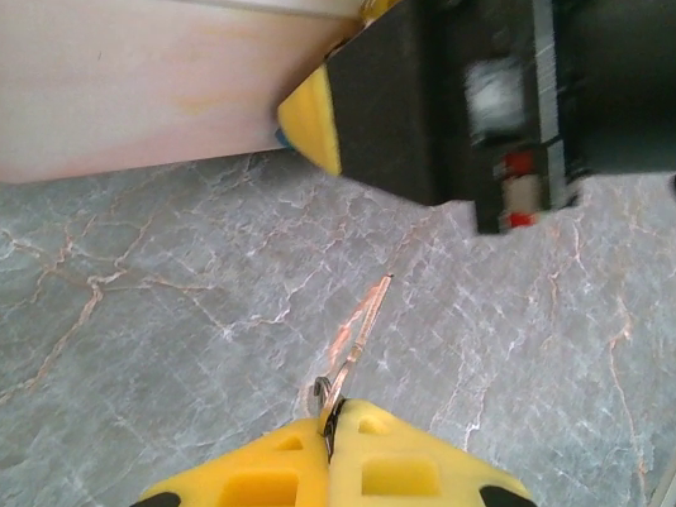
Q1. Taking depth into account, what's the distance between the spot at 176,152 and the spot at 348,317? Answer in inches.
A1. 4.4 in.

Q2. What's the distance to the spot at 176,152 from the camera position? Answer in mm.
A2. 177 mm.

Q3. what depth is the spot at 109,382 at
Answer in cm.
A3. 17.1 cm.

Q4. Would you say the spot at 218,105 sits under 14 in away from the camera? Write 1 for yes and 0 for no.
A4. 1

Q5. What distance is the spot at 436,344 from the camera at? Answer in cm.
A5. 26.3 cm.

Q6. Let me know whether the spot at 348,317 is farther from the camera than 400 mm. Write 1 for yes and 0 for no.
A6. 0

